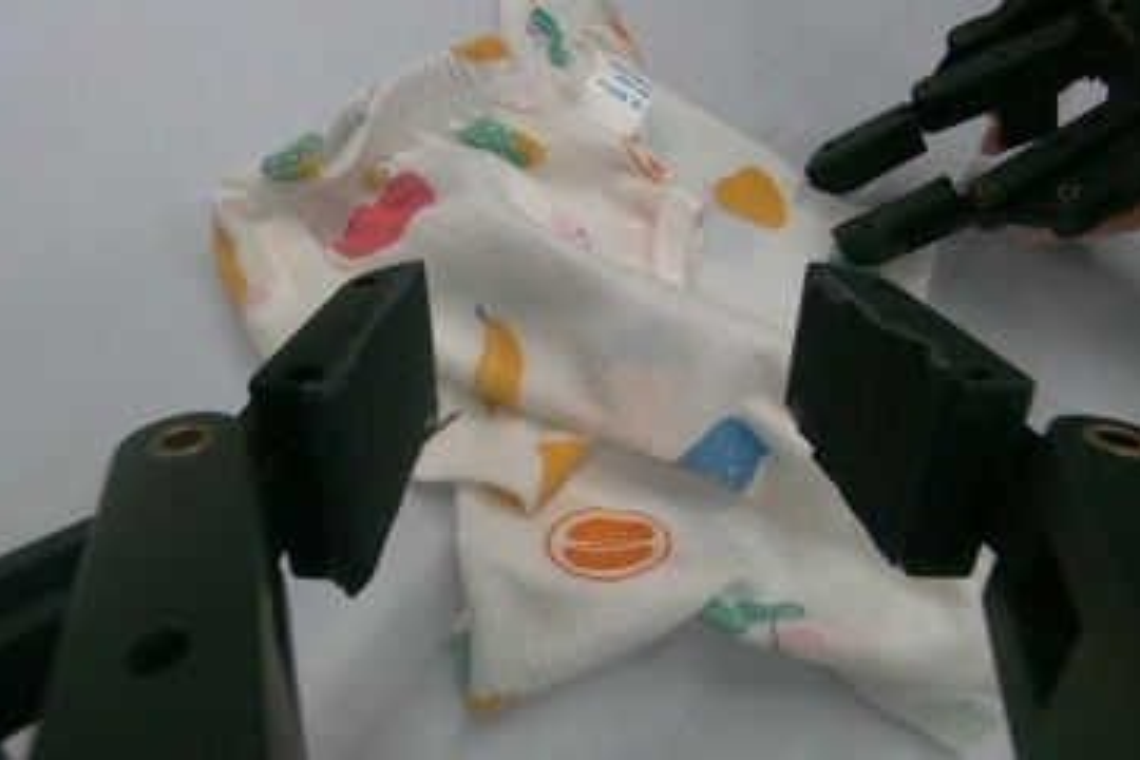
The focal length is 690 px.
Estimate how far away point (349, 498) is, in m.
0.081
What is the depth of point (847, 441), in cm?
10.0
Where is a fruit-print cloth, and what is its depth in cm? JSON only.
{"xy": [615, 242], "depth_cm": 20.5}
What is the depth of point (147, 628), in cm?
5.3
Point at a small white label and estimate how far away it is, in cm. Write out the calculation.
Pixel: (615, 93)
Edge pixels: (589, 78), (644, 109)
Size in pixels = √((644 - 589)² + (109 - 78)²) = 63 px
True size ≈ 2.0 cm
Depth = focal length × true size / size in pixels = 690 × 2.0 / 63 = 21.9 cm
